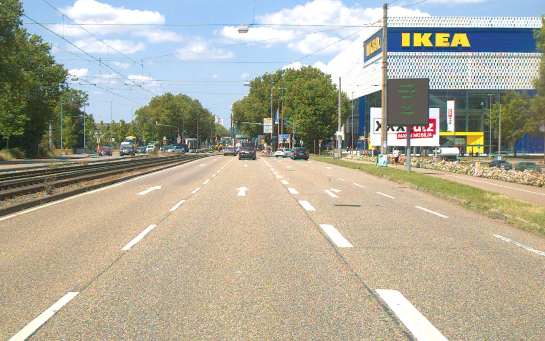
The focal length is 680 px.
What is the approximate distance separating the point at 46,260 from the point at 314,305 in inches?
164

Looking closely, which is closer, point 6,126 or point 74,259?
point 74,259

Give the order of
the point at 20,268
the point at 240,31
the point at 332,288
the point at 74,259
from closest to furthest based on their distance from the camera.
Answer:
the point at 332,288 → the point at 20,268 → the point at 74,259 → the point at 240,31

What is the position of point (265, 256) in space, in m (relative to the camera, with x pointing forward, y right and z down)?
(9.46, -0.10, 1.13)

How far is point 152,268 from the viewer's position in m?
8.52

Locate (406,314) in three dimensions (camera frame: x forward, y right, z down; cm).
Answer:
(632, 122, 126)

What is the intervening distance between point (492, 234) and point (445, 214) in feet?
11.5

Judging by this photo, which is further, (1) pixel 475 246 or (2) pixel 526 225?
(2) pixel 526 225

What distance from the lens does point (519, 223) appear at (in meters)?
14.3

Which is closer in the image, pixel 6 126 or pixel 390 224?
pixel 390 224

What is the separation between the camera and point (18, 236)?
11.2 meters

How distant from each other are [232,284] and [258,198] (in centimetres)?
1216

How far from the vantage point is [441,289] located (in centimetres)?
736

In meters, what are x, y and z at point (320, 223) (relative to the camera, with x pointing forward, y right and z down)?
(13.25, 0.92, 0.98)

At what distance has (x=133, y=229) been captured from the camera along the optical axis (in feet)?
40.2

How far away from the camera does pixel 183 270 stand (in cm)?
837

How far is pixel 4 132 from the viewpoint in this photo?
7549 cm

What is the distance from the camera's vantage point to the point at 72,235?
37.7ft

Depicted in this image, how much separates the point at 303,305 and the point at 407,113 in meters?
35.2

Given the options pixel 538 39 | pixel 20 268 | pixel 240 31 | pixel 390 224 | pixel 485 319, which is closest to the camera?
pixel 485 319

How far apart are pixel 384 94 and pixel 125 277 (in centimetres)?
4449

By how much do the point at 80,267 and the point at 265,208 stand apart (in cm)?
839

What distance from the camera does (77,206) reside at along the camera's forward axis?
55.7 ft
